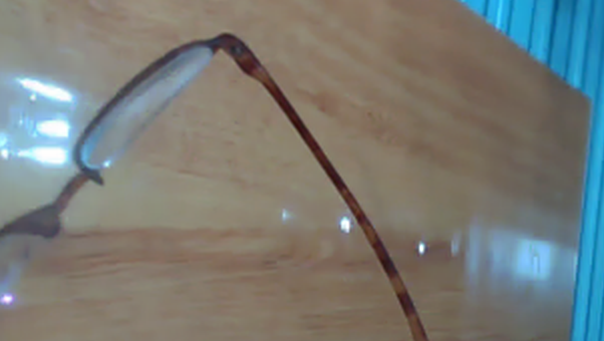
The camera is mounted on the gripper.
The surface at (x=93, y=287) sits 37 cm from the camera.
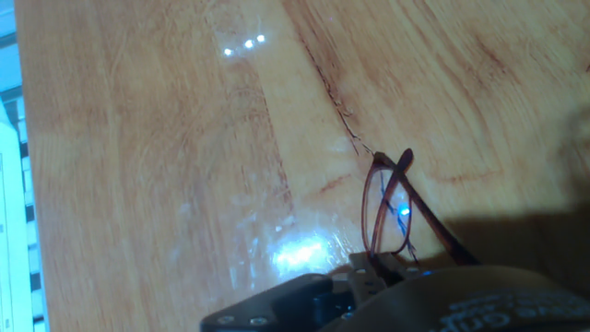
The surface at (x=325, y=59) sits 26 cm from the camera.
